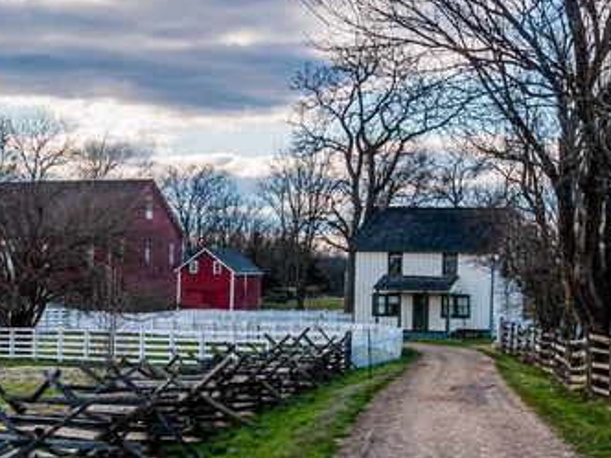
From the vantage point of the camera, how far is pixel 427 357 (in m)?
33.2

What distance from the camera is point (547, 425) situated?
15.3 m

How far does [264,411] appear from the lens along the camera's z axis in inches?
721

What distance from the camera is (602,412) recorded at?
17442mm

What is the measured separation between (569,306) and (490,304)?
79.0 feet

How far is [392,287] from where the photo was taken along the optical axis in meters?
47.8

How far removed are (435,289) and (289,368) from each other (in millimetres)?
27643

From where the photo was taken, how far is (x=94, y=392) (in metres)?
14.6

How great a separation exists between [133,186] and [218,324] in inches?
581

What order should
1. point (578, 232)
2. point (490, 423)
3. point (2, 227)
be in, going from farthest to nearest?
point (2, 227) > point (578, 232) > point (490, 423)

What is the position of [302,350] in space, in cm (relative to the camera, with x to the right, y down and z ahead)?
(-7, 289, 2294)

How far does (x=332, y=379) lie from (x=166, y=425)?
11.8m

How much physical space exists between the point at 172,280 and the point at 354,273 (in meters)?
12.7

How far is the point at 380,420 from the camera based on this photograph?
51.0ft

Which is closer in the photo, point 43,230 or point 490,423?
point 490,423

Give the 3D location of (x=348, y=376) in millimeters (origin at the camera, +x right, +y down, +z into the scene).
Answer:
(1144, 3901, 25516)

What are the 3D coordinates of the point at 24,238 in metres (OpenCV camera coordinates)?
(-10.22, 0.34, 35.02)

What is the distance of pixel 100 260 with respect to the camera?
35884 mm

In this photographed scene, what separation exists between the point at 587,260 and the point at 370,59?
260 inches

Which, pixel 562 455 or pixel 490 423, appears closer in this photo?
pixel 562 455

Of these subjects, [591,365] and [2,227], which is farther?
[2,227]

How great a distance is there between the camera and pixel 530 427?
15.0 metres

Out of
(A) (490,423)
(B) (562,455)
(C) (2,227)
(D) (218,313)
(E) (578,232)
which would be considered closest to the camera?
(B) (562,455)
